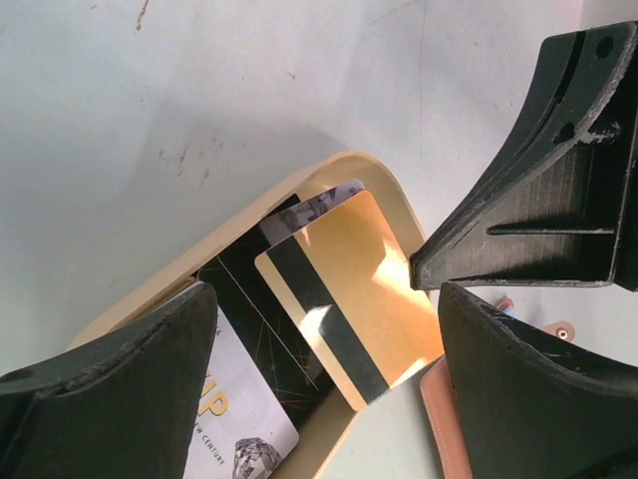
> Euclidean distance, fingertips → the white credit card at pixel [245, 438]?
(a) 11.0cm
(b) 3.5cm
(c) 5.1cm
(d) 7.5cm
d
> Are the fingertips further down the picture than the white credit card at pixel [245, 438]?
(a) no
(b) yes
a
